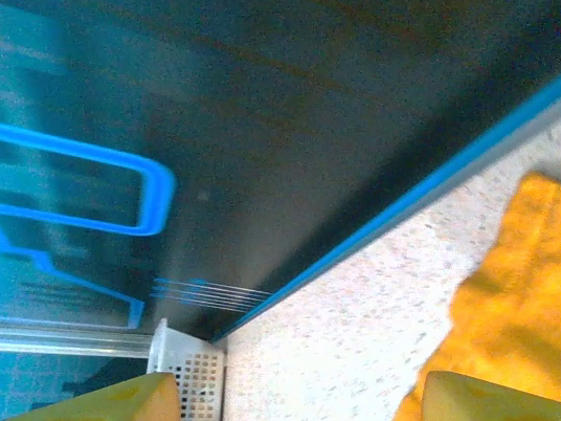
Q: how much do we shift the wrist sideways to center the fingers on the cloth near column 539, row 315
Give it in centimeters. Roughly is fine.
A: The arm's lateral step to align the jaws with the cloth near column 539, row 315 is 10 centimeters to the right.
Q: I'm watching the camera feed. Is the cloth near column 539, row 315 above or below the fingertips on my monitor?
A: In the 2D image, the cloth near column 539, row 315 is above the fingertips.
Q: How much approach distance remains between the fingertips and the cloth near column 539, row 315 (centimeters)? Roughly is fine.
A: The along-axis distance from the fingertips to the cloth near column 539, row 315 works out to 6 centimeters.
